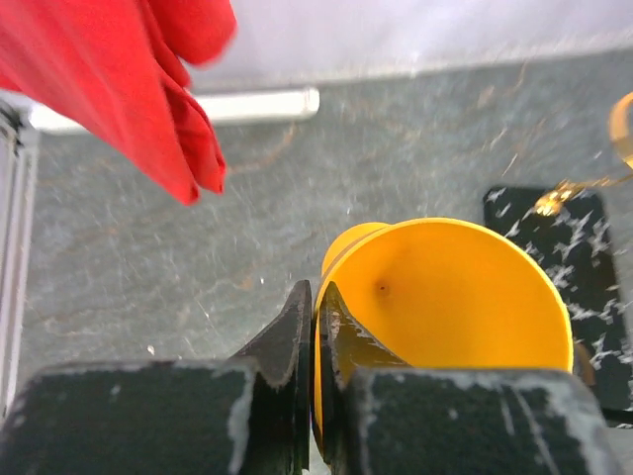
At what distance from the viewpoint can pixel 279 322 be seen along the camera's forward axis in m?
0.100

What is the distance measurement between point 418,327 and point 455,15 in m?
0.430

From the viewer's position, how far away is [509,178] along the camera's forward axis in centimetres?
48.7

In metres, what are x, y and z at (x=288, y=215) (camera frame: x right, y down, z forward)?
(-0.042, -0.027, 0.475)

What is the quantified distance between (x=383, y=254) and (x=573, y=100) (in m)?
0.507

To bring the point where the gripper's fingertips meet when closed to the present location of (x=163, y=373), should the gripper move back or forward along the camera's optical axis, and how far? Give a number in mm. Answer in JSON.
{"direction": "back", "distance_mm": 116}

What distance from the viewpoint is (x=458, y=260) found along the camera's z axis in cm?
15.8

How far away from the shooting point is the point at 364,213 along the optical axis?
1.556 feet

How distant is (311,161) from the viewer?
49.7 centimetres

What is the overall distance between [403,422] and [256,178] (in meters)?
0.476

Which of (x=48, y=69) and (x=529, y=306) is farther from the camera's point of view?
(x=48, y=69)

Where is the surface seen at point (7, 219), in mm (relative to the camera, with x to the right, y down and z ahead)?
(-404, -23, 488)

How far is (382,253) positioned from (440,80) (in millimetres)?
444

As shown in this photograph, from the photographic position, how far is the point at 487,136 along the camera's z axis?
0.507m

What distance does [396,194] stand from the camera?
48.2 cm

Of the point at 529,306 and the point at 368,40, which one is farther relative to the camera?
the point at 368,40

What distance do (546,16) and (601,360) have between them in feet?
1.379

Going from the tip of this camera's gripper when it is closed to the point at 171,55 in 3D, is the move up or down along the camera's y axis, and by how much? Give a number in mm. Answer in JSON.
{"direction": "up", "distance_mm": 116}

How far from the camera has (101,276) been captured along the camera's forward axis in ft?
1.488

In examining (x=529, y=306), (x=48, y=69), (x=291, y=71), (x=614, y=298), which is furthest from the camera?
(x=291, y=71)

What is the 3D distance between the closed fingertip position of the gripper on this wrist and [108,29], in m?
0.133

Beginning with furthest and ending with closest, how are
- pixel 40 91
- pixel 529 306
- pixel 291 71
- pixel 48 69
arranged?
pixel 291 71, pixel 40 91, pixel 48 69, pixel 529 306

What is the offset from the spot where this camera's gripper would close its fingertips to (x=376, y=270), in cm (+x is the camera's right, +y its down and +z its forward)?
(2.9, -0.3, 4.2)

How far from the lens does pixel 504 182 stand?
0.486 m

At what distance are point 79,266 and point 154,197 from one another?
12.0 cm

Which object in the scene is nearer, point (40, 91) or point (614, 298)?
point (40, 91)

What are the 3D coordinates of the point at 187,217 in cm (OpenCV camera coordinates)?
(-16.7, -2.4, 47.5)
